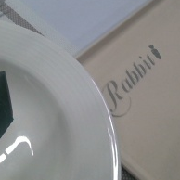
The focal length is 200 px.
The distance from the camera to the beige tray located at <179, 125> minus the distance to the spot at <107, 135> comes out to 0.049 m.
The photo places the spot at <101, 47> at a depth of 0.215 m.
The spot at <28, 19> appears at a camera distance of 0.221 m.
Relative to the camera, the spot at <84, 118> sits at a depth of 0.142 m.
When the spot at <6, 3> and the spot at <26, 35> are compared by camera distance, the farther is the spot at <6, 3>.
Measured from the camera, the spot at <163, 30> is 0.243 m away.
